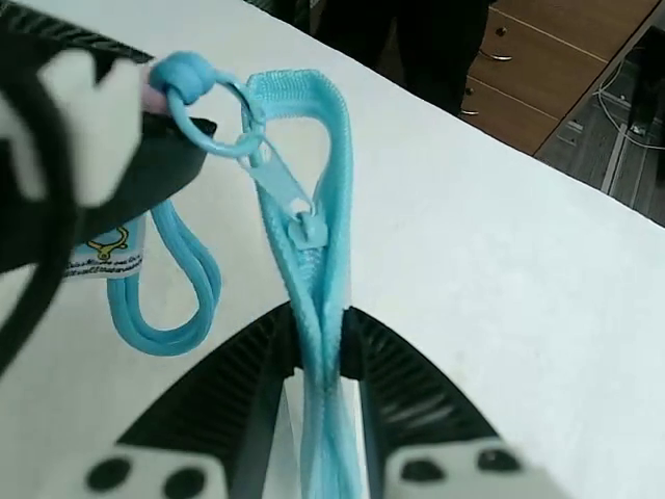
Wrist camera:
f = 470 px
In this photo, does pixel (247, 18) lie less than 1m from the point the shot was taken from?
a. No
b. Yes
b.
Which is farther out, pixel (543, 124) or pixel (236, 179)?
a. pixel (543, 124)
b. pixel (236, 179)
a.
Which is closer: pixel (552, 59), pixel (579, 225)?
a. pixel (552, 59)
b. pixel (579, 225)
b.
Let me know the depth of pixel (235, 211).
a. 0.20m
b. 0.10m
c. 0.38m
c.
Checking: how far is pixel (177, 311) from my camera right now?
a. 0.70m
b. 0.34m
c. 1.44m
b.
